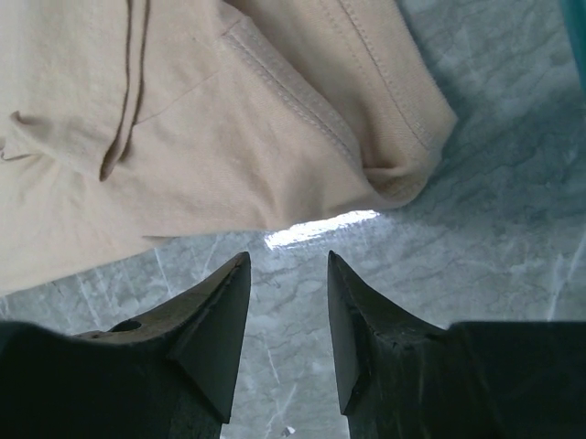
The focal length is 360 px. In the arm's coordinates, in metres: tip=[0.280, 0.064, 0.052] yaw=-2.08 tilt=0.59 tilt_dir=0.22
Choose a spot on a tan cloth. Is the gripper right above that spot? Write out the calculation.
Tan cloth: pixel (161, 119)
Going straight down, the gripper lands at: (325, 220)
Offset right in the image ≈ -0.096 m
Offset up in the image ≈ 0.045 m
Image right, in the arm's axes = (cos(yaw), sin(yaw)) = (cos(-2.08), sin(-2.08)) = (-0.487, -0.873)
Image up, in the arm's axes = (-sin(yaw), cos(yaw)) = (0.873, -0.487)
Move = offset right · image right + offset up · image up = -0.096 · (-0.487, -0.873) + 0.045 · (0.873, -0.487) = (0.086, 0.062) m
New position = tip + move = (0.280, 0.064) + (0.086, 0.062) = (0.366, 0.126) m
Distance to move = √(0.086² + 0.062²) = 0.106 m
Lined up (within 0.02 m)? 0.106 ≥ 0.02, so no
